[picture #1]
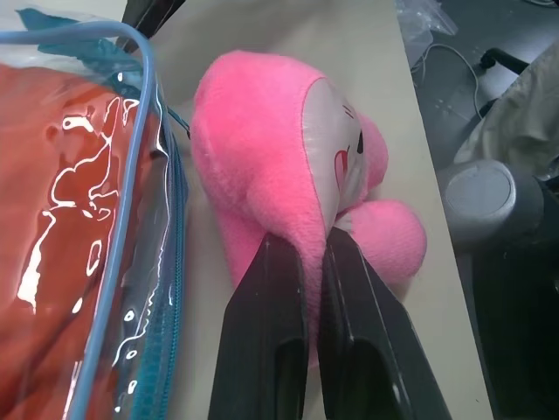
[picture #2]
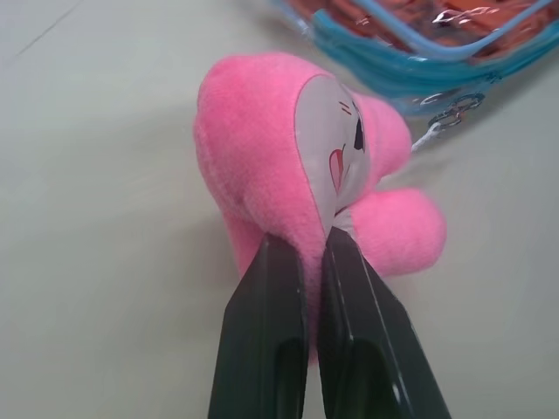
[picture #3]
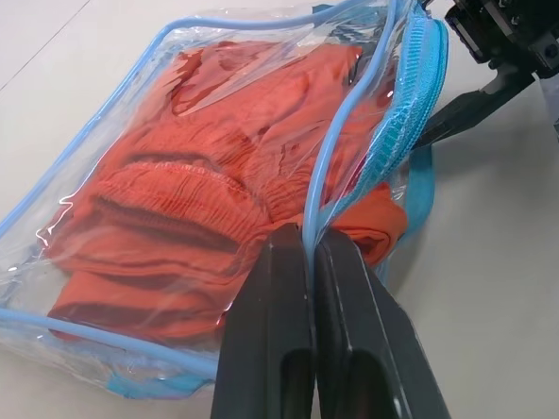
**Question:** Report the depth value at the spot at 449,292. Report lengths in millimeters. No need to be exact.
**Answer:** That's 169 mm.

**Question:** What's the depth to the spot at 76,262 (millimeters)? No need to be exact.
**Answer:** I'd estimate 168 mm.

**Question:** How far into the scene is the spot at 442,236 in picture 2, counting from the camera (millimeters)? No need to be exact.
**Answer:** It's about 123 mm away.

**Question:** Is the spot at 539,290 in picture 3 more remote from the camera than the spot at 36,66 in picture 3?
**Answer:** No

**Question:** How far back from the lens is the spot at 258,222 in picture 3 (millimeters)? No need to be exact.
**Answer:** 137 mm.

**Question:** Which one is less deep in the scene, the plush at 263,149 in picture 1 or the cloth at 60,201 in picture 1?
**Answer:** The plush, it seems.

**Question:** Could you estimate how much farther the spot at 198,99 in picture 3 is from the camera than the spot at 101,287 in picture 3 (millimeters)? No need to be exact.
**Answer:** By about 42 mm.

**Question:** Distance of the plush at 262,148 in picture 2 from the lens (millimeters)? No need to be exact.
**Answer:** The depth is 81 mm.

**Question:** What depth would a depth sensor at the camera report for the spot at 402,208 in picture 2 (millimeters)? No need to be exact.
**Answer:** Roughly 118 mm.

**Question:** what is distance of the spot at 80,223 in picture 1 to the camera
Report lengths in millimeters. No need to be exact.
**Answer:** 120 mm, roughly.

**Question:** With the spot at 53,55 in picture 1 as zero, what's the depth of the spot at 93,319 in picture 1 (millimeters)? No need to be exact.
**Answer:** -49 mm.

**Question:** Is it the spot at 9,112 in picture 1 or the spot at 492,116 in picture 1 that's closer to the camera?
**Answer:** Closer: the spot at 9,112 in picture 1

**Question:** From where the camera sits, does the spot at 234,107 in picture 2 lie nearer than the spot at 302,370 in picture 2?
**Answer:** No

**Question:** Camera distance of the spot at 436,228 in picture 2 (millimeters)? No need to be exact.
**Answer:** Maybe 121 mm.

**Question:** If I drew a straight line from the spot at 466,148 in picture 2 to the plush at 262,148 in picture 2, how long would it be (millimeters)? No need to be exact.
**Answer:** 135 mm

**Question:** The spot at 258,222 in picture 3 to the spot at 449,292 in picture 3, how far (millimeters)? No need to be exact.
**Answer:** 97 mm

